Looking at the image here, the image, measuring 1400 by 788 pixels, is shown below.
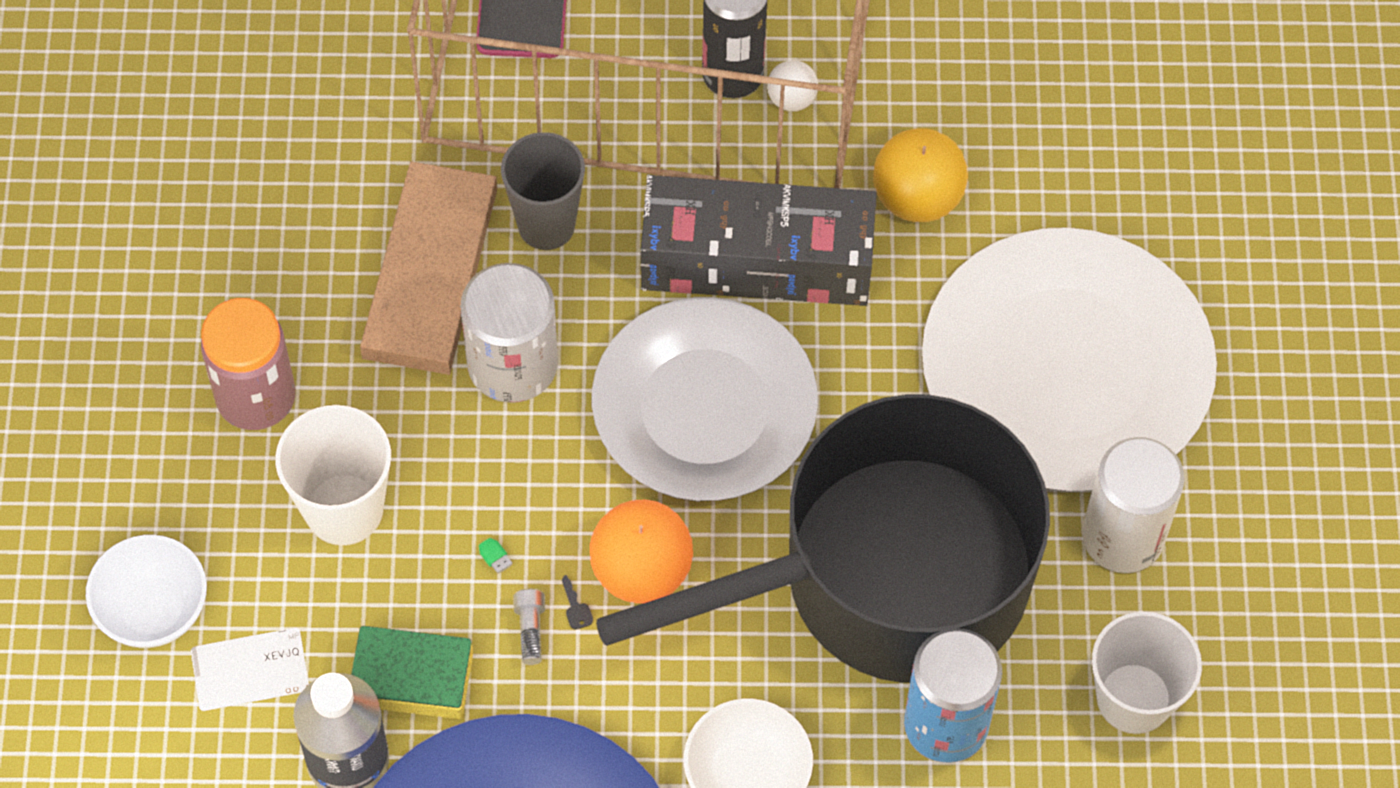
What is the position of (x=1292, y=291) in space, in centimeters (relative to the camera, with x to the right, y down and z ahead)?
(49.2, -8.5, 281.7)

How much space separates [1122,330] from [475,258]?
1.760ft

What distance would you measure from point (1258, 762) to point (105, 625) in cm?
90.5

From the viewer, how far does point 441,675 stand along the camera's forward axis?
2629 mm

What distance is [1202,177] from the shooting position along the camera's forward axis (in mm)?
2864

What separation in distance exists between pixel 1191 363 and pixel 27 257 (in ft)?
3.169

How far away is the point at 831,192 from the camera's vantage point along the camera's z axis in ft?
9.096

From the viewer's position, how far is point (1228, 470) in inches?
108.07

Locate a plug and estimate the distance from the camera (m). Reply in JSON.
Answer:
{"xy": [494, 555], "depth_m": 2.696}

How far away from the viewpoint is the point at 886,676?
265.4cm

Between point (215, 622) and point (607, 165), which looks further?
point (607, 165)

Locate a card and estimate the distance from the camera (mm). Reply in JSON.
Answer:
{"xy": [249, 669], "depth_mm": 2661}

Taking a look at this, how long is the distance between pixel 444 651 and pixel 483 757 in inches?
3.48

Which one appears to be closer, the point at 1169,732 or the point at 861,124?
the point at 1169,732

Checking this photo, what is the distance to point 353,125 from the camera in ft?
9.444

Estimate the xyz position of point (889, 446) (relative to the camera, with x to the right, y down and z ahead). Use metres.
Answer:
(0.152, 0.042, 2.715)

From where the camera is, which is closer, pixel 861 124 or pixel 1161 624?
pixel 1161 624

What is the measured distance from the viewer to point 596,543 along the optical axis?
2649 millimetres

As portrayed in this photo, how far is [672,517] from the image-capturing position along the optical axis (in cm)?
265.3
